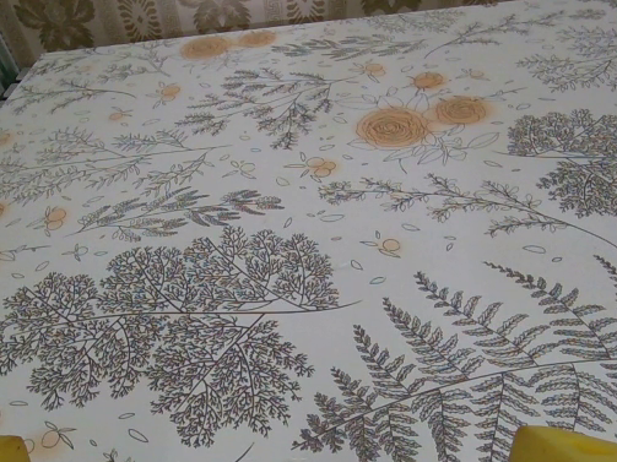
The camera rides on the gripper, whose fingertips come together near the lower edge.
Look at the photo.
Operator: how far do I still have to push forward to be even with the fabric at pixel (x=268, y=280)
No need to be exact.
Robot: 12 cm forward.
